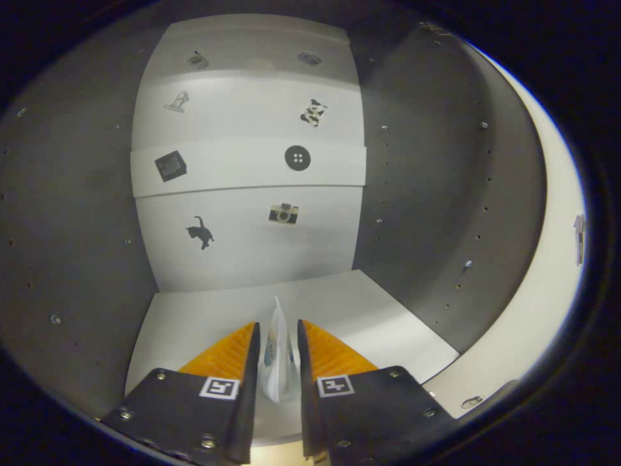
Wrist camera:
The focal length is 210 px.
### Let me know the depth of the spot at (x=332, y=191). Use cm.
I'd estimate 33.0 cm.

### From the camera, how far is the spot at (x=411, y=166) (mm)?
Approximately 243 mm.

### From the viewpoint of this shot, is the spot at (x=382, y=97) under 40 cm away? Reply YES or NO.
YES.

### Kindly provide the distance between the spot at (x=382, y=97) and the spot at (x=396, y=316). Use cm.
Around 36.4 cm.

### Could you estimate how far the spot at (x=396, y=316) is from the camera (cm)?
Looks like 24.5 cm.

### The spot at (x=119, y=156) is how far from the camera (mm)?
159 mm or so.

